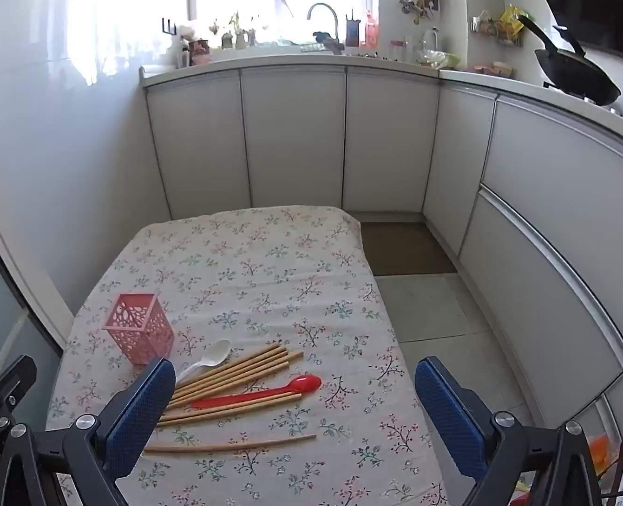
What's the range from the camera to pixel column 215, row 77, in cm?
~91.6cm

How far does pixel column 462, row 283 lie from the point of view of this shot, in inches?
~41.3in

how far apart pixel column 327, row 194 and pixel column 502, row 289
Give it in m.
~0.822m

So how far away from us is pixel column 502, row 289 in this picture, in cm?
~74.7cm

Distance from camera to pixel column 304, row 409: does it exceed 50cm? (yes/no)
no

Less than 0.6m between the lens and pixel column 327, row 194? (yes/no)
no

